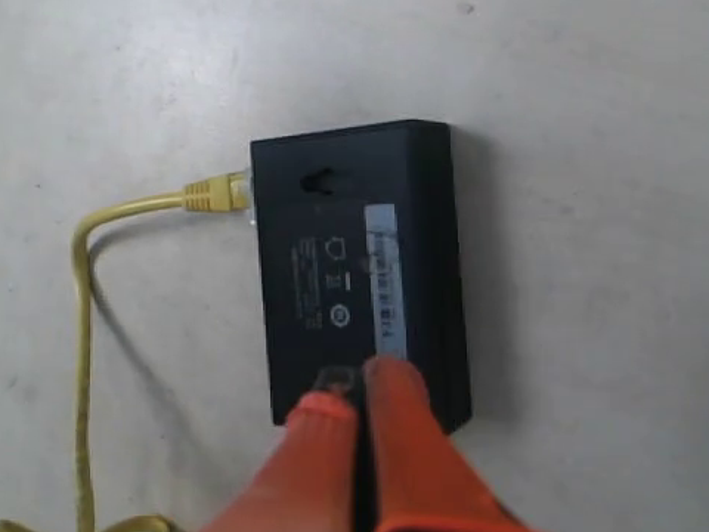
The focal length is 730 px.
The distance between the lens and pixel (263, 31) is 22.3 cm.
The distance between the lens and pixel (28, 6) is 28.1 cm.
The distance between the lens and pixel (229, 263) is 24.1 cm.
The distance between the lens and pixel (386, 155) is 17.8 cm.
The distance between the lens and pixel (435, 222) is 18.2 cm.
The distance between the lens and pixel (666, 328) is 17.2 cm.
